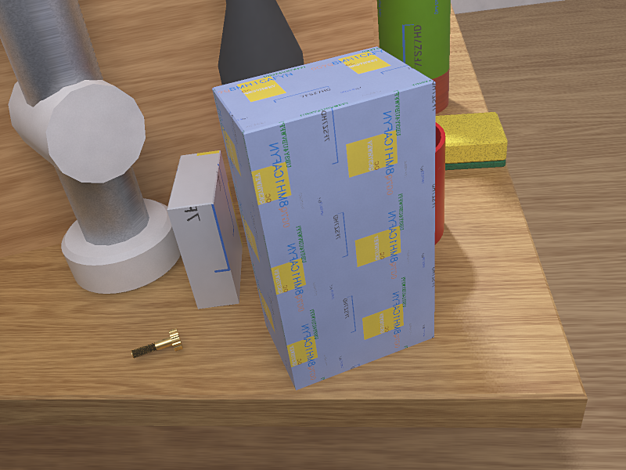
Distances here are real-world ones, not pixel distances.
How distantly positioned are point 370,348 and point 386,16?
0.355 meters

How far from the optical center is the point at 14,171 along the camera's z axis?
0.462 m

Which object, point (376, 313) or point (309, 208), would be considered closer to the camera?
point (309, 208)

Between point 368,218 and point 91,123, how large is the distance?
0.634 ft

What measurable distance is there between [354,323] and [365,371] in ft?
0.123

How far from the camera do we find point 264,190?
269 millimetres

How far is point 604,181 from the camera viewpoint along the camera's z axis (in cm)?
156.2

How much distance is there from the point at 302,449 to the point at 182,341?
69.4cm

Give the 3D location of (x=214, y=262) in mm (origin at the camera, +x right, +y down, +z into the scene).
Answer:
(-66, 18, 393)

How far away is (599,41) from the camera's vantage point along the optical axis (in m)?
2.351

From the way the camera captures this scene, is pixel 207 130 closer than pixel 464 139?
Yes

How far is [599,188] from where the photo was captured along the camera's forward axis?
153.8 centimetres

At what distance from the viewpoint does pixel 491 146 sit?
51.0 cm

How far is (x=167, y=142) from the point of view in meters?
0.481

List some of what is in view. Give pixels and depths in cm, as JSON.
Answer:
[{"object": "box", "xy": [206, 229], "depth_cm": 37.7}]

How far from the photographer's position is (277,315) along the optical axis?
0.324 metres

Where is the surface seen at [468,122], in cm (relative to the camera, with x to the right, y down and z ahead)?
(14.2, -10.3, 54.1)

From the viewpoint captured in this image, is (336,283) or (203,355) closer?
(336,283)
